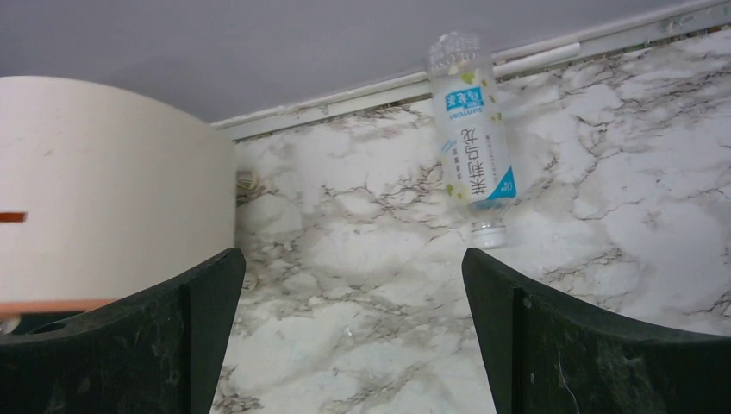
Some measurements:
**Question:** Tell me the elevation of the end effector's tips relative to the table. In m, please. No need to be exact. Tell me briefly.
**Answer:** The tool tip's height over the table is 0.25 metres.

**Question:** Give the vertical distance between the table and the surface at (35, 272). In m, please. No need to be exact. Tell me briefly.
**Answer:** Relative to the table, the height of the surface at (35, 272) is 0.23 metres.

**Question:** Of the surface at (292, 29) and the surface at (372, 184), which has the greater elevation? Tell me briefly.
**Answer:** Of the surface at (292, 29) and the surface at (372, 184), the surface at (292, 29) is higher.

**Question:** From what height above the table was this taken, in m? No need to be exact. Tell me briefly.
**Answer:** The camera is 0.39 metres above the table.

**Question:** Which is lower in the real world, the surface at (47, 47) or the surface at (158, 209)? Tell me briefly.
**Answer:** Of the surface at (47, 47) and the surface at (158, 209), the surface at (158, 209) is lower.

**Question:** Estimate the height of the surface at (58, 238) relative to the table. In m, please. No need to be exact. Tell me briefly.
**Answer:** Relative to the table, the height of the surface at (58, 238) is 0.22 metres.

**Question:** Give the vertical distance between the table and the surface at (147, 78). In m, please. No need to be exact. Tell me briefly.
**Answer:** Measured up from the table, the surface at (147, 78) is at 0.12 metres.

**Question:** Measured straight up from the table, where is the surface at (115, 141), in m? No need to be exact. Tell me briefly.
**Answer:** The surface at (115, 141) is 0.20 metres above the table.

